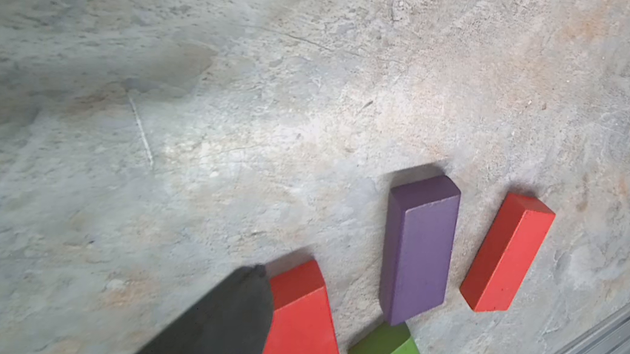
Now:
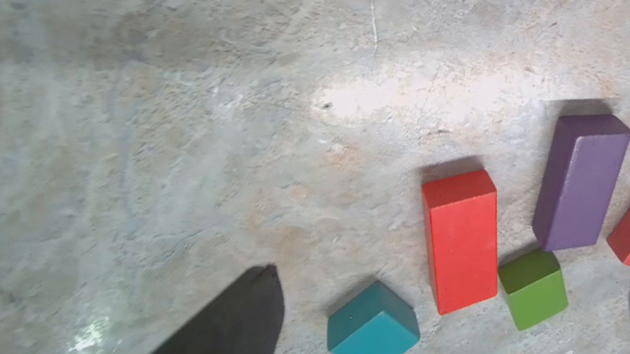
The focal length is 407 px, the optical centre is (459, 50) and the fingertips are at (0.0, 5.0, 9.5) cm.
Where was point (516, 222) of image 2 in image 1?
[361, 300]
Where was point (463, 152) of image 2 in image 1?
[286, 248]
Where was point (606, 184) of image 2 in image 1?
[443, 245]
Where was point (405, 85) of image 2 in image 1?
[199, 196]
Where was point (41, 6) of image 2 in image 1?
out of view
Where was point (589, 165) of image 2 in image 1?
[422, 232]
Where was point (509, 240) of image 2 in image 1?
[356, 319]
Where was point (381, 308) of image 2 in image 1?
out of view
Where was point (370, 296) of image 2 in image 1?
out of view
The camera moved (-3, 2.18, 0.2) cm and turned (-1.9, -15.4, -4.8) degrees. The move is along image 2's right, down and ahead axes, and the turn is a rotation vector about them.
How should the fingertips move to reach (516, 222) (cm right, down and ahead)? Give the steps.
Match in image 1: (361, 300)
Lens distortion: small
Corrected for the turn = (361, 300) rotated by (1.9, 15.4, 4.8) degrees = (454, 270)
Parallax in x = 454 − 516 = -62 px
Pixels from centre = 454 − 459 = -5 px
Depth = (focal length × move right − pixels from centre × move ahead) ÷ parallax = (407 × (-3) − (-5) × 0.2) ÷ (-62) = (-1221 − (-1)) ÷ (-62) = -1220 ÷ (-62) = 19.7 cm
Right of the camera ≈ 2.8 cm
Down from the camera ≈ 7.8 cm
From the fingertips = (right, down, depth) − fingertips = (2.8, 7.8, 19.7) − (0.0, 5.0, 9.5) = (2.8, 2.8, 10.2) cm
Would closing now pinch that exact spot? no
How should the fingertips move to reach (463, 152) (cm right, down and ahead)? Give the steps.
Match in image 1: (286, 248)
Lens distortion: small
Corrected for the turn = (286, 248) rotated by (1.9, 15.4, 4.8) degrees = (392, 208)
Parallax in x = 392 − 463 = -71 px
Pixels from centre = 392 − 459 = -67 px
Depth = (focal length × move right − pixels from centre × move ahead) ÷ parallax = (407 × (-3) − (-67) × 0.2) ÷ (-71) = (-1221 − (-13.4)) ÷ (-71) = -1207.6 ÷ (-71) = 17.0 cm
Right of the camera ≈ 0.2 cm
Down from the camera ≈ 4.0 cm
From the fingertips = (right, down, depth) − fingertips = (0.2, 4.0, 17.0) − (0.0, 5.0, 9.5) = (0.2, -1.0, 7.5) cm
Would closing now pinch that exact spot? no
